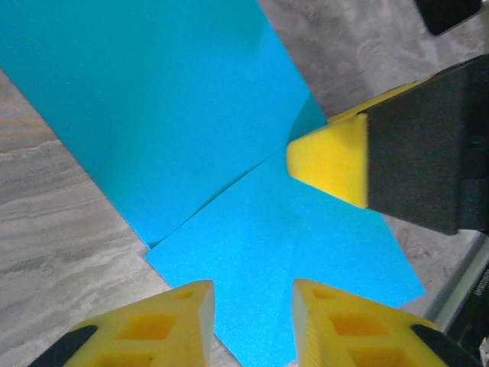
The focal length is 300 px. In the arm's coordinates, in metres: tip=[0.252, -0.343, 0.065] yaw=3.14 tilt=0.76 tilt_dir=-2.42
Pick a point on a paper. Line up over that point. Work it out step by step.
Paper: at (273, 231)
Going straight down, the gripper lands at: (194, 268)
Error right in the image ≈ 0.034 m
Error up in the image ≈ 0.015 m
Image right, in the arm's axes = (cos(yaw), sin(yaw)) = (cos(3.14), sin(3.14)) = (-1.000, 0.002)
Image up, in the arm's axes = (-sin(yaw), cos(yaw)) = (-0.002, -1.000)
Move = error right × image right + error up × image up = 0.034 × (-1.000, 0.002) + 0.015 × (-0.002, -1.000) = (-0.034, -0.015) m
Goal = tip + move = (0.252, -0.343) + (-0.034, -0.015) = (0.218, -0.358) m
Distance to move = √((-0.034)² + (-0.015)²) = 0.037 m
Lined up before moving (within 0.02 m)? 0.037 ≥ 0.02, so no
